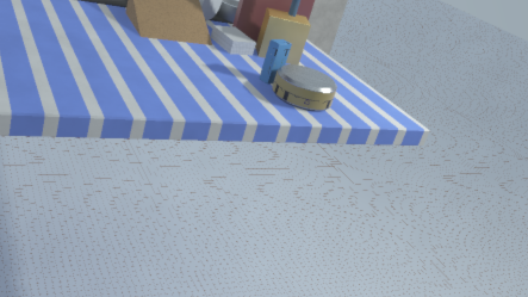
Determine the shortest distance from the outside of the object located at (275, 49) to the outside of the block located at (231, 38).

3 inches.

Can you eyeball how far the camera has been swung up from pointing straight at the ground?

64°.

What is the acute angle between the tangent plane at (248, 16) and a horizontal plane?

90°.

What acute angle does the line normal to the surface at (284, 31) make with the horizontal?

0°.

